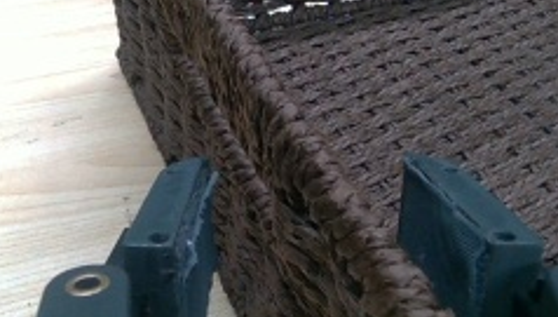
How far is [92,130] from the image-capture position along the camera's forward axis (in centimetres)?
24.7

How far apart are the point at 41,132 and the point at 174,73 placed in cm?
10.3

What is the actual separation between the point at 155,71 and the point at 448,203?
0.488ft

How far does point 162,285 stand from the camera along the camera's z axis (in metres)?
0.074

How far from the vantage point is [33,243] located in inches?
8.07

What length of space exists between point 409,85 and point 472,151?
4.8cm

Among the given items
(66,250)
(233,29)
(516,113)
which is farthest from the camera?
(516,113)

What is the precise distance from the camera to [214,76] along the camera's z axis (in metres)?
0.129

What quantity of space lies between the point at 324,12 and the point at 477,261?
236 millimetres

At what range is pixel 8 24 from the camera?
0.959 feet

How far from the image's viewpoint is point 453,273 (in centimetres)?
8.5

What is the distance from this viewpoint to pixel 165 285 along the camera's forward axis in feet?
0.242

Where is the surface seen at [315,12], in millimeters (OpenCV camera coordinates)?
(20, -82, 290)

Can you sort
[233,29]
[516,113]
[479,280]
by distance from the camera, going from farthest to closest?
1. [516,113]
2. [233,29]
3. [479,280]

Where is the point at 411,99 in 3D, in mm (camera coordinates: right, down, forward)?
(67, -30, 264)

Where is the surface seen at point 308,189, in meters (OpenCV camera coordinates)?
(0.005, 0.005, 0.086)

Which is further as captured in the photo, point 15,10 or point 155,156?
point 15,10

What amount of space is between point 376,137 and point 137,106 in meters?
0.121

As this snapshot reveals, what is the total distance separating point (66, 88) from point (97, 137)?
41 millimetres

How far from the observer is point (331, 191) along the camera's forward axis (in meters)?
0.082

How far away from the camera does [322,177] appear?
0.084m

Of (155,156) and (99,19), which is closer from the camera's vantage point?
(155,156)

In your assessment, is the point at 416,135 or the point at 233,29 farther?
the point at 416,135
